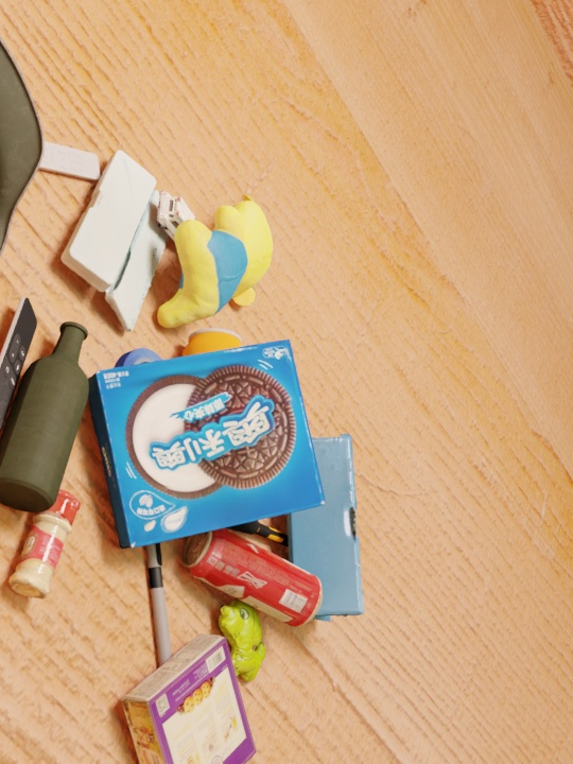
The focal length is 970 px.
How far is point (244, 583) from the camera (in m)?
1.11
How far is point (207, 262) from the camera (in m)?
1.20
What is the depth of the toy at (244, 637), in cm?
115.8
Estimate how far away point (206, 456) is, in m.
1.06
